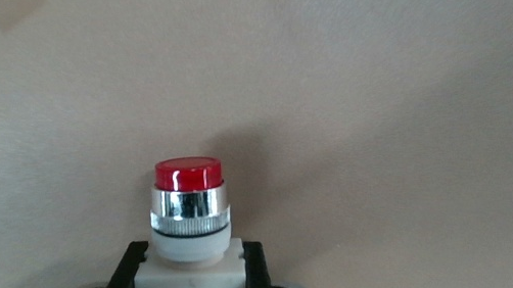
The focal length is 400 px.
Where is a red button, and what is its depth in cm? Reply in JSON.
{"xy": [191, 174], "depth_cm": 13.7}
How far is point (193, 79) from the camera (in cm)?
16.0
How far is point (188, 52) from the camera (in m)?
0.159
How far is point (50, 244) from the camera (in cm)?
16.8
